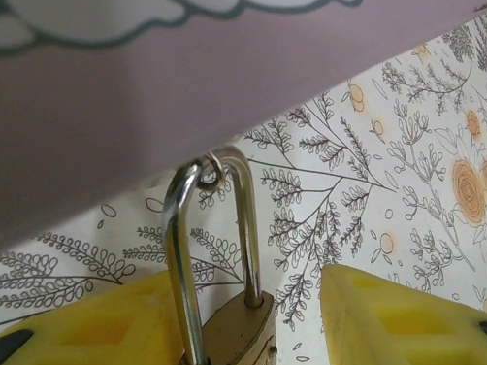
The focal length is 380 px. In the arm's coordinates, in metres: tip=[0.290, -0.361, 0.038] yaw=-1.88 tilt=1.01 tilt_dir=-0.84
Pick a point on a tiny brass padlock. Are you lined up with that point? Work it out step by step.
Tiny brass padlock: pixel (235, 346)
Going straight down, the gripper lands at: (244, 285)
Offset right in the picture: about -0.008 m
Offset up in the picture: about -0.013 m
Picture right, in the arm's axes = (cos(yaw), sin(yaw)) = (cos(-1.88), sin(-1.88)) = (-0.304, -0.953)
Picture up, in the arm's axes = (-sin(yaw), cos(yaw)) = (0.953, -0.304)
Move = offset right * picture right + offset up * picture up = -0.008 * (-0.304, -0.953) + (-0.013) * (0.953, -0.304) = (-0.010, 0.012) m
Target = tip + move = (0.290, -0.361) + (-0.010, 0.012) = (0.280, -0.349) m
Length of the move = sqrt((-0.010)^2 + 0.012^2) = 0.016 m
Lined up (within 0.02 m)? 0.016 < 0.02, so yes
